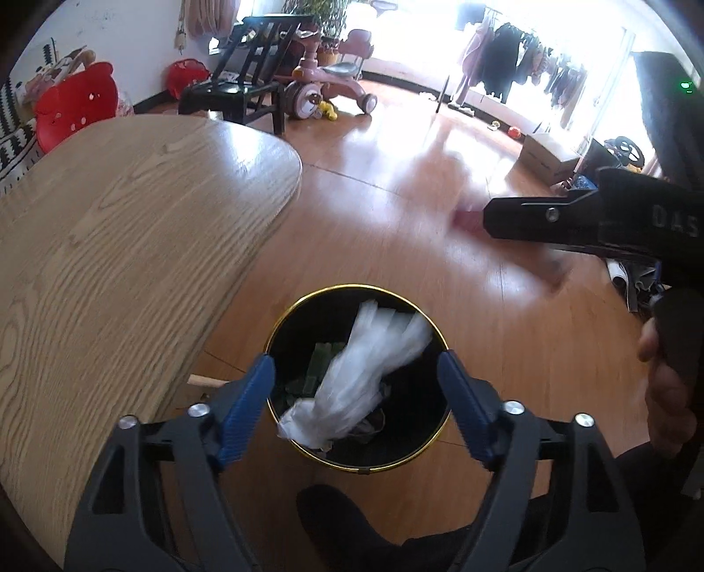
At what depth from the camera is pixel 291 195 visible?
0.180 metres

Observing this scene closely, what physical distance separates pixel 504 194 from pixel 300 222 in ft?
3.697

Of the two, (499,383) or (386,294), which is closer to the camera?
(386,294)

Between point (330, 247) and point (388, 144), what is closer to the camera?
point (330, 247)

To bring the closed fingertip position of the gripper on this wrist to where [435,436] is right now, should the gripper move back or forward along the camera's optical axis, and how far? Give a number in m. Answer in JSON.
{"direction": "forward", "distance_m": 0.163}

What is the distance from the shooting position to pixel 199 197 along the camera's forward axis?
0.159m

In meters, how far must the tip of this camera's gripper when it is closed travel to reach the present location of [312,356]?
0.357

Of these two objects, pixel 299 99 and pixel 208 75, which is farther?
pixel 208 75

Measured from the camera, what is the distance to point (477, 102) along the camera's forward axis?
6.924 feet

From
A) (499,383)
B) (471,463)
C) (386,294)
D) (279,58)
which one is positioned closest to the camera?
(386,294)

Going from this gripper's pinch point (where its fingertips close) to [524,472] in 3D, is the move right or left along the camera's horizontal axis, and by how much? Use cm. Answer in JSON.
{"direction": "right", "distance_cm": 4.4}

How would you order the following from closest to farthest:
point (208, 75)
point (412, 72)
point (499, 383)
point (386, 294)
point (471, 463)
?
point (386, 294) < point (471, 463) < point (499, 383) < point (208, 75) < point (412, 72)

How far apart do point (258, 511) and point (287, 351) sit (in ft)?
1.147

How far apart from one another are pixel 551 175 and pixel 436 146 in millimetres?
977

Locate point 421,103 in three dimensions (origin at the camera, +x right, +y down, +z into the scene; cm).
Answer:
(63.5, -169.5, 203.3)

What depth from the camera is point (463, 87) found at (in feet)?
5.463

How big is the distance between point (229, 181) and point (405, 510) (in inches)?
24.70

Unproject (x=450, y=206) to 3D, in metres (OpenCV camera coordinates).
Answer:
(0.404, -0.332, 1.037)

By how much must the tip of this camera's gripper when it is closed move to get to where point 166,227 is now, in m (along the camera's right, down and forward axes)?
(-0.117, -0.072, 0.008)

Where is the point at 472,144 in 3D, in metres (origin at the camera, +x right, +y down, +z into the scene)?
(0.867, -1.023, 1.623)

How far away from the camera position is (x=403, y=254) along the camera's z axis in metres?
0.814

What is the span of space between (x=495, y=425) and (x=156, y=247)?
0.183 metres

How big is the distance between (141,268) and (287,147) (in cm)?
16.7

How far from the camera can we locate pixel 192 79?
4.134ft

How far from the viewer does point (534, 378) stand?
0.640 metres

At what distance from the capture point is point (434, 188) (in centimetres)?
109.4

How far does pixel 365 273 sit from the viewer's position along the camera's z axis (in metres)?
0.744
